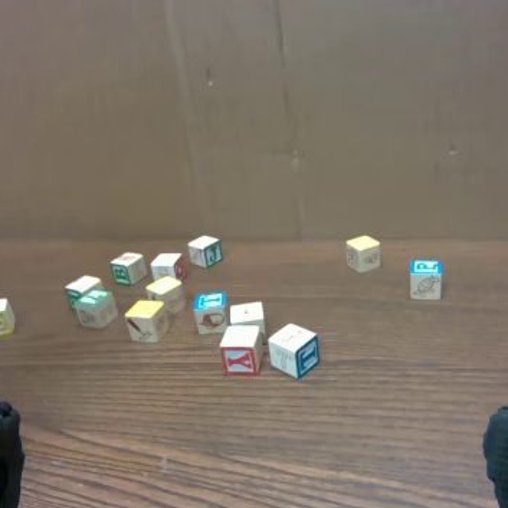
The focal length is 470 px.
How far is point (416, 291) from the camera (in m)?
0.472
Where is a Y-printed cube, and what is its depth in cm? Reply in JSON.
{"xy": [294, 340], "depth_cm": 38.7}
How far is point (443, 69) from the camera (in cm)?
51.4
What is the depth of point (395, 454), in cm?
30.8
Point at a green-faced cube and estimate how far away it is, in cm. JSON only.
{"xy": [128, 266], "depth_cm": 57.5}
